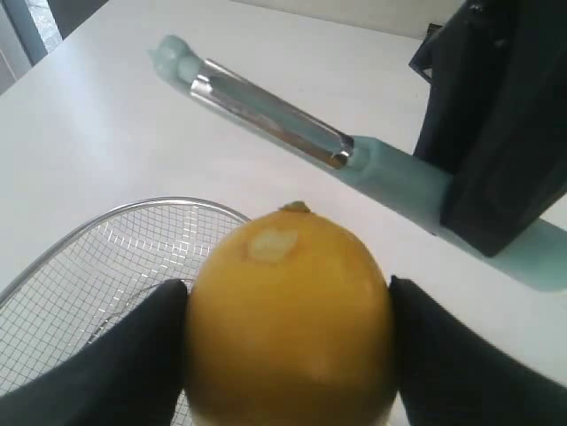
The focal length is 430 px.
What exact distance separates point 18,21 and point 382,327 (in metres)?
1.108

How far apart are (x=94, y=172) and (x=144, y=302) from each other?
1.321 feet

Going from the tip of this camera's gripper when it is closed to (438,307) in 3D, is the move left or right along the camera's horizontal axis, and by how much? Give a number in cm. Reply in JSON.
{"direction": "right", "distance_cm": 3.3}

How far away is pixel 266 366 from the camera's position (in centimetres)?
8.5

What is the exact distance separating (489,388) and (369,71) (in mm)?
566

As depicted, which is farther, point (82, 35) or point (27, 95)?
point (82, 35)

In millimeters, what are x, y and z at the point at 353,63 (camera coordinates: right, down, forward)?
(98, -180, 606)

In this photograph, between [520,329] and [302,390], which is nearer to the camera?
[302,390]

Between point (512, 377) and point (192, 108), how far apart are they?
500 millimetres

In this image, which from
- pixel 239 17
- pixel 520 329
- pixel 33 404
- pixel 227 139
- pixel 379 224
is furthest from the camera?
pixel 239 17

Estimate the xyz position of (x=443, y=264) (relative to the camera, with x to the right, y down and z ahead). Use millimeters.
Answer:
(147, 65, 400)

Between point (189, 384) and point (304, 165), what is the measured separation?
1.267ft

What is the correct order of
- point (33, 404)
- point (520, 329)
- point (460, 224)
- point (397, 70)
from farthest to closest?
point (397, 70), point (520, 329), point (460, 224), point (33, 404)

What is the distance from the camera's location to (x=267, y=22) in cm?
67.8

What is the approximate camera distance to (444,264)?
40.0 cm

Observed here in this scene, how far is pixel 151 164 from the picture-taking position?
0.473m

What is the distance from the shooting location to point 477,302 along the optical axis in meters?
0.376

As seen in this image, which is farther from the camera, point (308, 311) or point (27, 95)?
point (27, 95)

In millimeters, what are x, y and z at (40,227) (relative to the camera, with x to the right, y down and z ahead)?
(-229, 33, 418)

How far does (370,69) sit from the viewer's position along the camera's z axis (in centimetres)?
59.6

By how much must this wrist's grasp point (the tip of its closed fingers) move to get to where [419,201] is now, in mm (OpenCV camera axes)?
(39, -29, 10)

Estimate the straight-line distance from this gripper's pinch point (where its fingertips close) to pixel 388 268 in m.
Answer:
0.295

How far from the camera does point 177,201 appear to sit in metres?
0.352

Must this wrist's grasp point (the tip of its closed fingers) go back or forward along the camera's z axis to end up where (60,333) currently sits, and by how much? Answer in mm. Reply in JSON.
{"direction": "forward", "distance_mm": 217}

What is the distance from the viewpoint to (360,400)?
89 millimetres

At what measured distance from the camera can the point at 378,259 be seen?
15.83 inches

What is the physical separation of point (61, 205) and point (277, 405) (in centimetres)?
41.3
